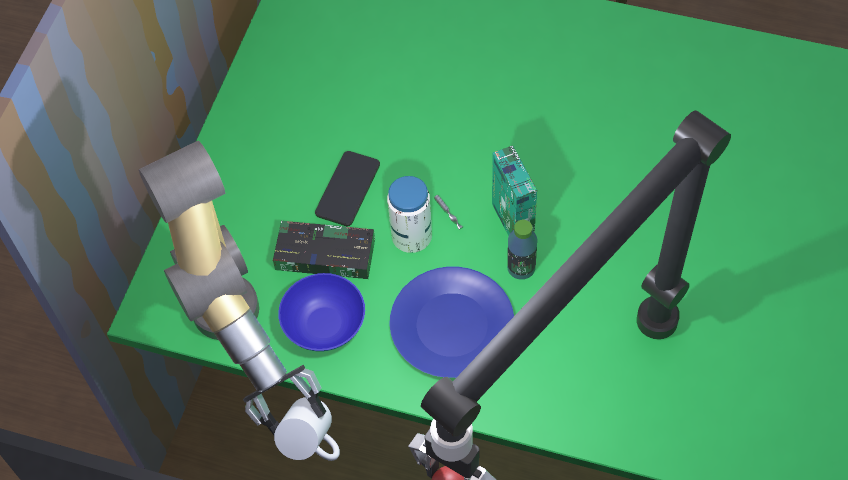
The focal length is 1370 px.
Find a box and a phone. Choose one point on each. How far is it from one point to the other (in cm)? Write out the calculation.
Box: at (324, 249), depth: about 239.3 cm
Phone: at (347, 188), depth: about 248.9 cm
Offset in the image plane: about 11.5 cm
Depth offset = 248.9 - 239.3 = 9.6 cm
Straight-line distance = sqrt(offset in the image plane^2 + depth offset^2) = sqrt(11.5^2 + 9.6^2) = 15.0 cm
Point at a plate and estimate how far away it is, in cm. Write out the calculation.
Location: (447, 319)
Edge pixels: (405, 359), (484, 274)
Apparent size = sqrt((484 - 405)^2 + (359 - 274)^2) = 116 px
True size: about 20.7 cm
Distance = focal length * true size / apparent size = 1370 * 20.7 / 116 = 244.5 cm
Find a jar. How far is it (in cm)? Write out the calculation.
Location: (409, 214)
Edge pixels: (389, 215), (430, 212)
Apparent size = sqrt((430 - 389)^2 + (215 - 212)^2) = 41 px
True size: about 7.0 cm
Distance = focal length * true size / apparent size = 1370 * 7.0 / 41 = 233.9 cm
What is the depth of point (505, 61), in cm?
263.2
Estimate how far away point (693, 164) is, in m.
1.848
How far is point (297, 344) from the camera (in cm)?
229.0
